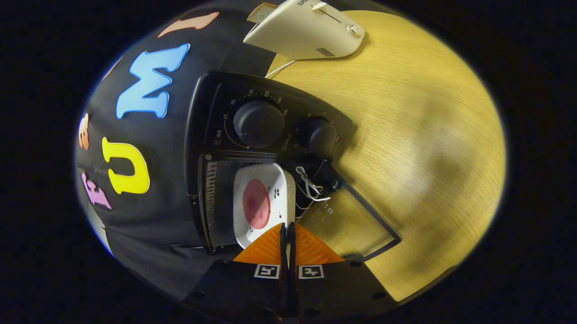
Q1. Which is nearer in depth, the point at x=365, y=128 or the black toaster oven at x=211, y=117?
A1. Comparing the point at x=365, y=128 with the black toaster oven at x=211, y=117, the nearer to the camera is the black toaster oven at x=211, y=117.

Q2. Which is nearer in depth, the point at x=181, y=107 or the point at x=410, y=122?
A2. Comparing the point at x=181, y=107 with the point at x=410, y=122, the nearer to the camera is the point at x=410, y=122.

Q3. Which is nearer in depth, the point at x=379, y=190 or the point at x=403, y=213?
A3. Comparing the point at x=379, y=190 with the point at x=403, y=213, the nearer to the camera is the point at x=403, y=213.

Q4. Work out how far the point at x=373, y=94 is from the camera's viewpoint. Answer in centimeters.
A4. In this image, the depth of the point at x=373, y=94 is roughly 14.9 centimeters.

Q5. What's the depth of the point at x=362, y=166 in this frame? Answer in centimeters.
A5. The depth at the point at x=362, y=166 is 16.7 centimeters.

